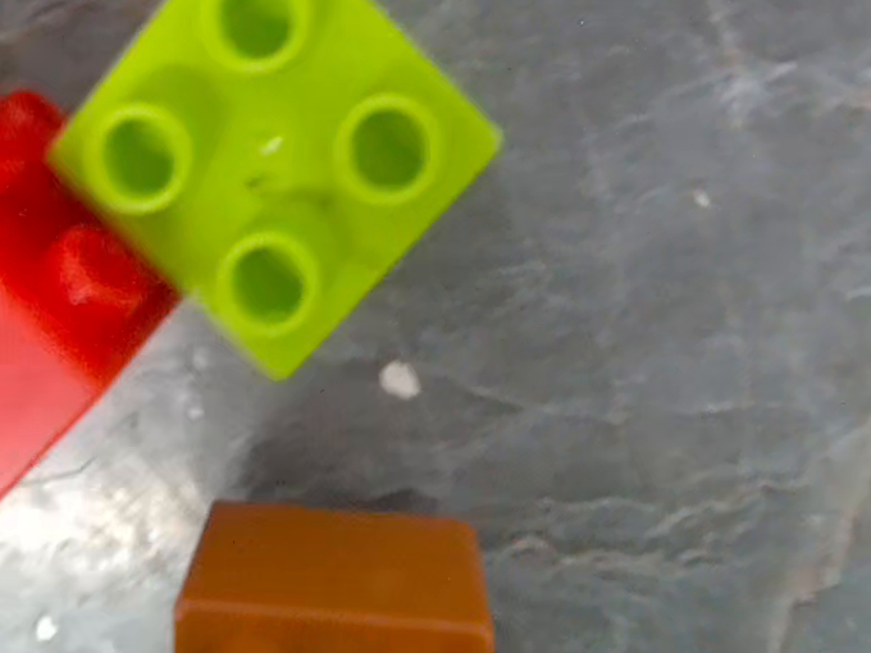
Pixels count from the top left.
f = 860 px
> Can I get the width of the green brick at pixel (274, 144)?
Approximately 31 millimetres
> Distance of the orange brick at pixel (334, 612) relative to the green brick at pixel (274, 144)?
Approximately 43 millimetres
